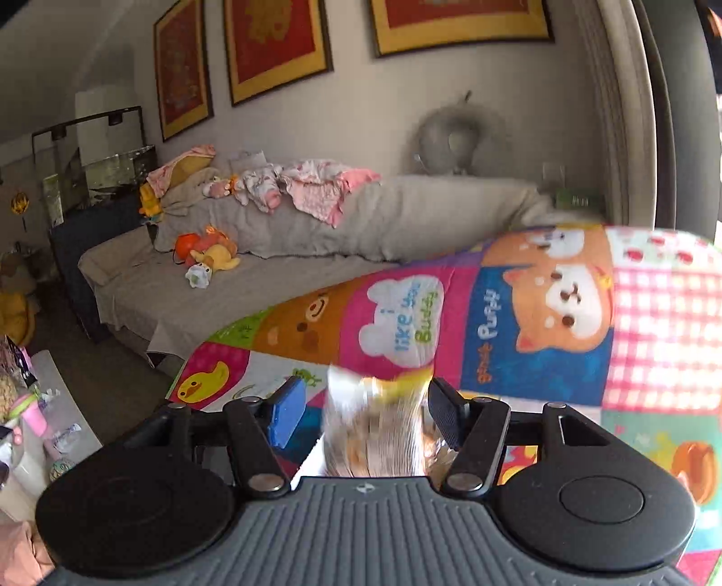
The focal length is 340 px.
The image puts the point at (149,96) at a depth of 1838 millimetres.
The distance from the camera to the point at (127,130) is 1938 millimetres.
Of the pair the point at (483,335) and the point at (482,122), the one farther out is the point at (482,122).
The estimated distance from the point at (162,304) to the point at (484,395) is 1214 millimetres.
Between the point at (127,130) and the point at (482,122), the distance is 2615 millimetres.
